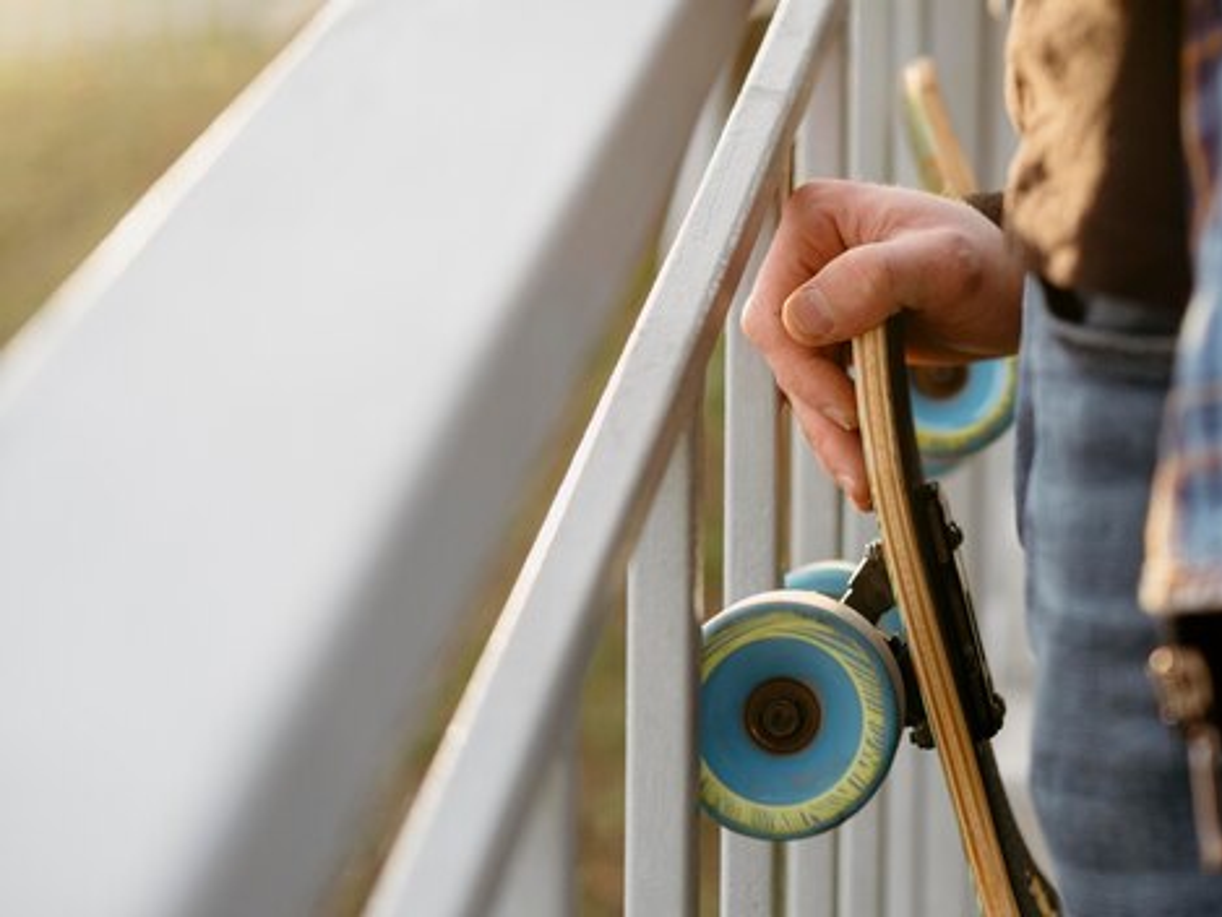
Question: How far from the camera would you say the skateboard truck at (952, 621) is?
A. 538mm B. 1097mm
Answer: B

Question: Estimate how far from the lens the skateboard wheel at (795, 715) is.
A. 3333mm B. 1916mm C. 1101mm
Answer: C

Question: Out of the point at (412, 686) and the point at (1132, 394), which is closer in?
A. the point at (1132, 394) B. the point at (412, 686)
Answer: B

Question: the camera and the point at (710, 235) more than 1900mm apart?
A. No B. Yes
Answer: A

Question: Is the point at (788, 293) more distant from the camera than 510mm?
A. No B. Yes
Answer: B

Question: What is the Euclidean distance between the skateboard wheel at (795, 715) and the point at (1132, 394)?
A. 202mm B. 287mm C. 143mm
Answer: A

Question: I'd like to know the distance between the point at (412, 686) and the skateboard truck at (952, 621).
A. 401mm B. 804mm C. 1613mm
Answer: A

